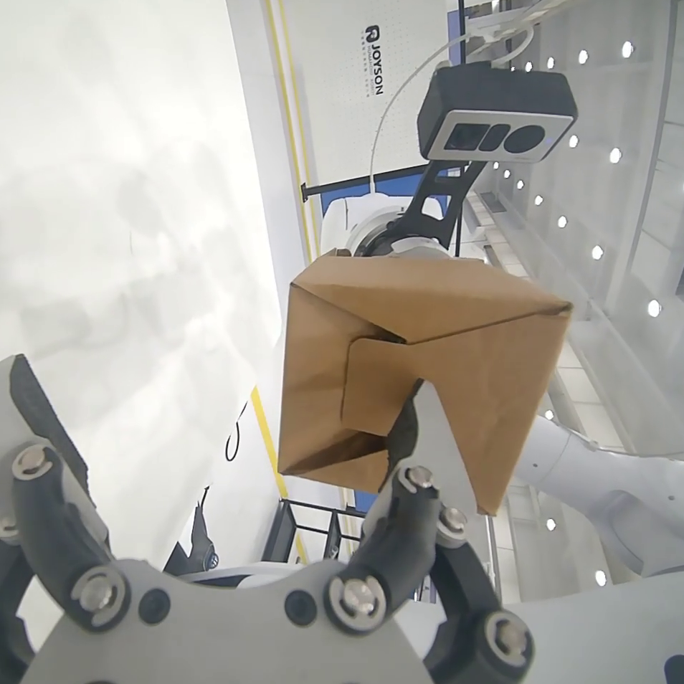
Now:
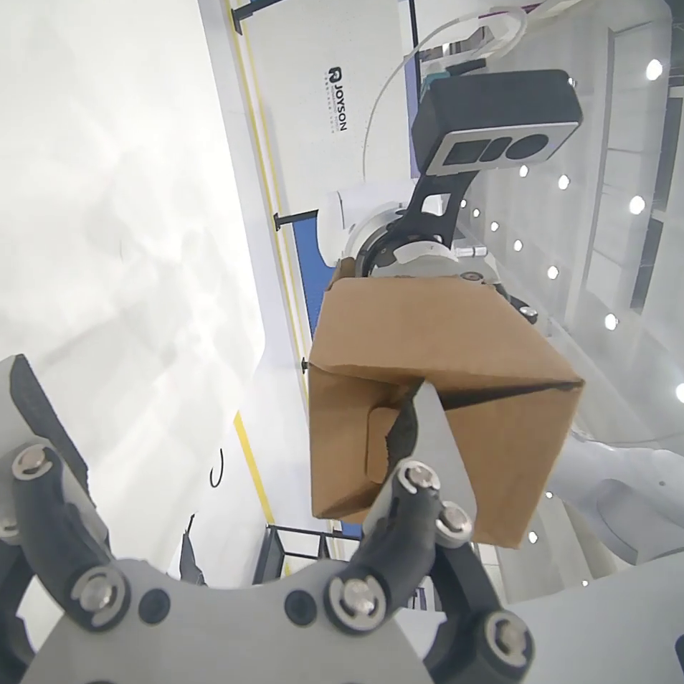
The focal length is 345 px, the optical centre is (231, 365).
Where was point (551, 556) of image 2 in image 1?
[567, 544]
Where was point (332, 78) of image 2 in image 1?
[369, 37]
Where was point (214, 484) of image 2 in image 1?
[229, 457]
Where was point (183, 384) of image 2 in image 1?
[194, 365]
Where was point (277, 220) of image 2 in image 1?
[305, 191]
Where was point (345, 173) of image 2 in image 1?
[379, 141]
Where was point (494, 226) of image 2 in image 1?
[538, 199]
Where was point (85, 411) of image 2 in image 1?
[94, 393]
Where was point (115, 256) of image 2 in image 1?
[126, 239]
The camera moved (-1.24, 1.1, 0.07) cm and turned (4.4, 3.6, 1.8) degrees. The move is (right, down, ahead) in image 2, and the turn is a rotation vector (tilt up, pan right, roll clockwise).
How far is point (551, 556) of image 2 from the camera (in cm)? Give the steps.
Match in image 1: (567, 544)
Lens distortion: too large to triangulate
Depth by eye ≈ 392.3 cm
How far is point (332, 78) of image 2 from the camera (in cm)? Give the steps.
Match in image 1: (369, 37)
Lens distortion: too large to triangulate
Depth by eye ≈ 227.7 cm
